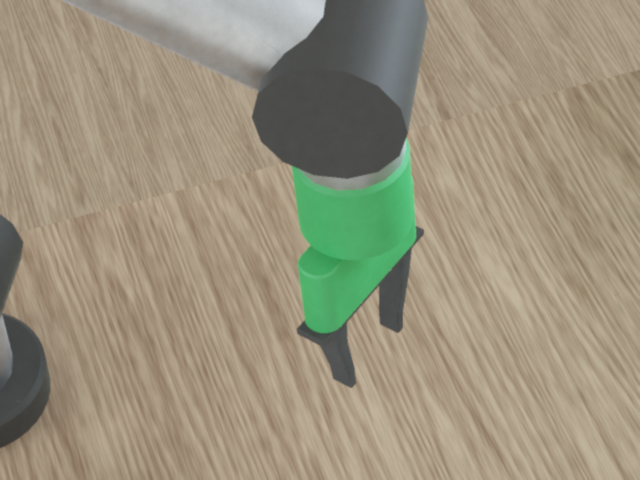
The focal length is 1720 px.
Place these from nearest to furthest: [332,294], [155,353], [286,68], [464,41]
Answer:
[286,68] → [332,294] → [155,353] → [464,41]

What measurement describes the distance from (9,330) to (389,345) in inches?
11.69

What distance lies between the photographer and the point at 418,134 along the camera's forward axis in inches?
59.38

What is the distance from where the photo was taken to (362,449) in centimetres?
130.0

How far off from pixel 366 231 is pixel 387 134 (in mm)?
103

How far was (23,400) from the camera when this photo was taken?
1290 millimetres

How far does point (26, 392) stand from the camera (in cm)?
129.4

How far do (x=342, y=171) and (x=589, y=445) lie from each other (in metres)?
0.40

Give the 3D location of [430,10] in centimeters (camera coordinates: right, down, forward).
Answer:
(17.2, -35.8, 268.7)

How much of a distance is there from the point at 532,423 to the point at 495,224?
200mm

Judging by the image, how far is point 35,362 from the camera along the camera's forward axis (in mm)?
1312

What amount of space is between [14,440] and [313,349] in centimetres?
24.2

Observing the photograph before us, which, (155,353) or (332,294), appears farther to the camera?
(155,353)

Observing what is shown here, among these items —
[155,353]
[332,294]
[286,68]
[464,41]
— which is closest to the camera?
[286,68]

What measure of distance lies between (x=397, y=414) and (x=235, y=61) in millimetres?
434

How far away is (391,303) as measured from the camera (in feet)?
3.95

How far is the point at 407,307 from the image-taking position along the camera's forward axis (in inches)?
54.57

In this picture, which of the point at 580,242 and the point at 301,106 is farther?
the point at 580,242

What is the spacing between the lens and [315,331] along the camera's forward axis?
3.688 feet

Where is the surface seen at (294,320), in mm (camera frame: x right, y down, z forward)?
(-20, 64, 1379)

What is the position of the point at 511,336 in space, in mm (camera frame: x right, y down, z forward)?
(152, 77, 1366)

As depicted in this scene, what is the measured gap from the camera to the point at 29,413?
4.262ft
